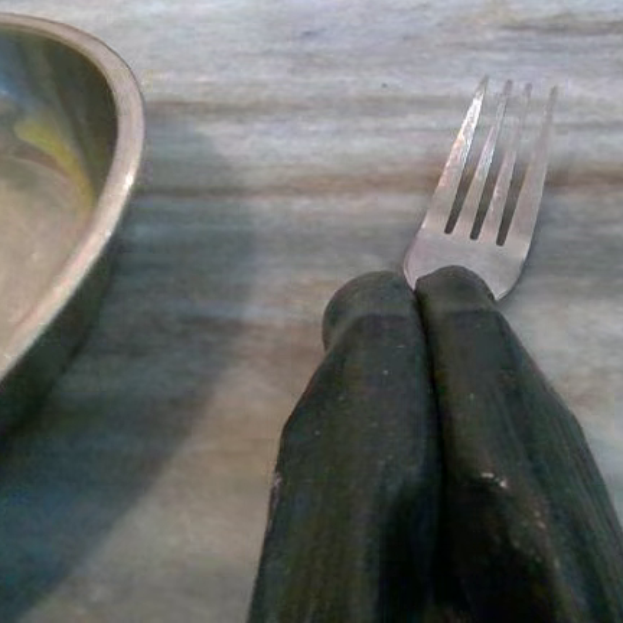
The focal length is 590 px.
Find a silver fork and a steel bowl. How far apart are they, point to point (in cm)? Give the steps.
Silver fork: pixel (491, 244), depth ≈ 11.5 cm
Steel bowl: pixel (32, 107), depth ≈ 13.4 cm
Offset in the image plane ≈ 10.7 cm
Depth offset = 13.4 − 11.5 = 1.9 cm
Straight-line distance = √(offset in the image plane² + depth offset²) = √(10.7² + 1.9²) = 10.9 cm
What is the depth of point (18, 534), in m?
0.085
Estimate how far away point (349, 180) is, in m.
0.132
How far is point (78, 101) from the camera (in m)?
0.127
